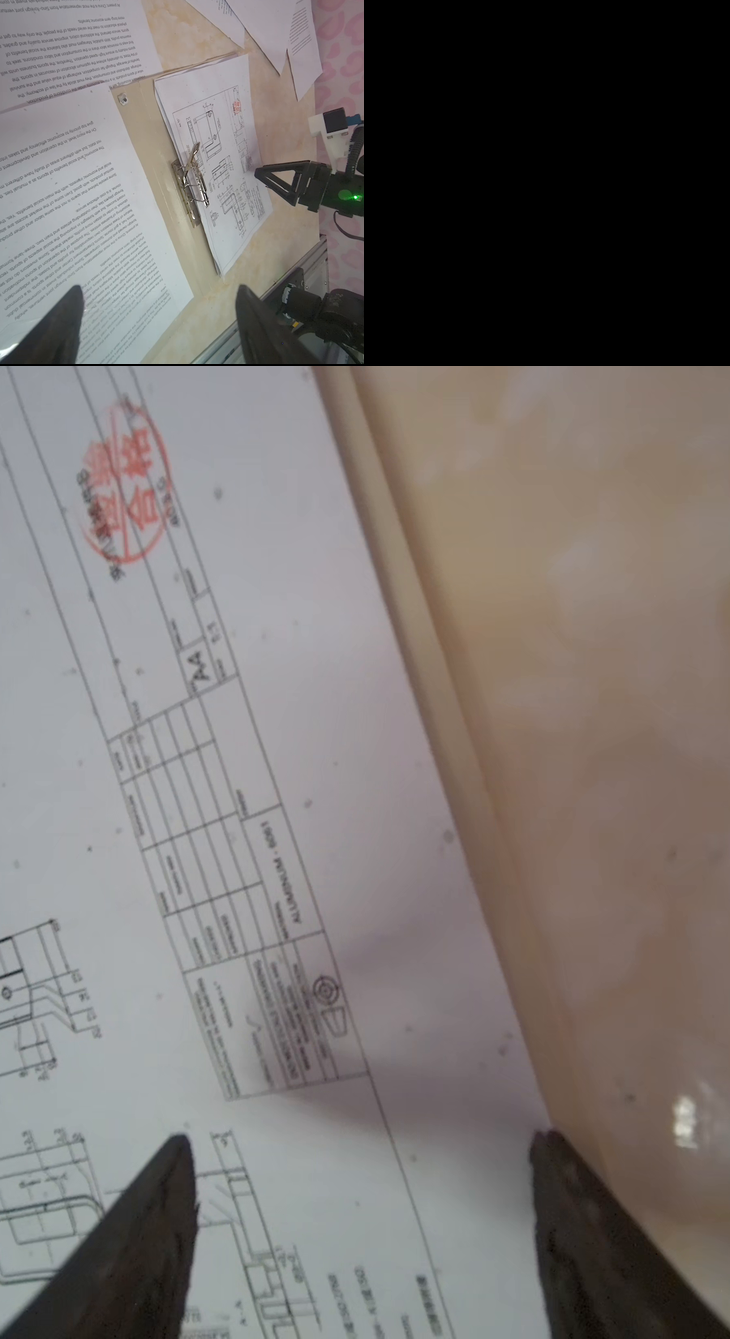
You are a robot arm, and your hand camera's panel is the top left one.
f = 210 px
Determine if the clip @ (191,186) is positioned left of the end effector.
no
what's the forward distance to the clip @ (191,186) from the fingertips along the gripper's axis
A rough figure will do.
Approx. 20 centimeters.
